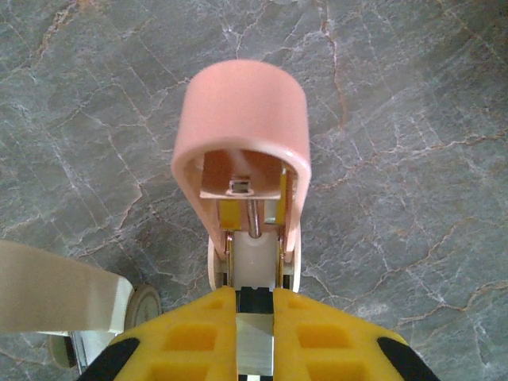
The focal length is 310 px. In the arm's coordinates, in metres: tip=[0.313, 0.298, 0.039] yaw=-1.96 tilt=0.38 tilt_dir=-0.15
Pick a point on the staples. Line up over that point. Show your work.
Staples: at (254, 353)
Going straight down, the gripper lands at: (258, 304)
Error right in the image: about -0.001 m
Error up in the image: about -0.013 m
Image right, in the arm's axes = (cos(yaw), sin(yaw)) = (cos(-1.96), sin(-1.96)) = (-0.379, -0.925)
Image up, in the arm's axes = (-sin(yaw), cos(yaw)) = (0.925, -0.379)
Move = error right * image right + error up * image up = -0.001 * (-0.379, -0.925) + (-0.013) * (0.925, -0.379) = (-0.012, 0.006) m
New position = tip + move = (0.313, 0.298) + (-0.012, 0.006) = (0.301, 0.304) m
Distance to move = sqrt((-0.012)^2 + 0.006^2) = 0.013 m
Already lined up (within 0.02 m)? 0.013 < 0.02, so yes
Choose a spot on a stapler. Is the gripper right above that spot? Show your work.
Stapler: at (242, 119)
Going straight down, the gripper lands at: (258, 304)
Error right in the image: about 0.001 m
Error up in the image: about 0.049 m
Image right, in the arm's axes = (cos(yaw), sin(yaw)) = (cos(-1.96), sin(-1.96)) = (-0.379, -0.925)
Image up, in the arm's axes = (-sin(yaw), cos(yaw)) = (0.925, -0.379)
Move = error right * image right + error up * image up = 0.001 * (-0.379, -0.925) + 0.049 * (0.925, -0.379) = (0.045, -0.019) m
New position = tip + move = (0.313, 0.298) + (0.045, -0.019) = (0.358, 0.279) m
Distance to move = sqrt(0.045^2 + (-0.019)^2) = 0.049 m
Lined up (within 0.02 m)? 0.049 >= 0.02, so no
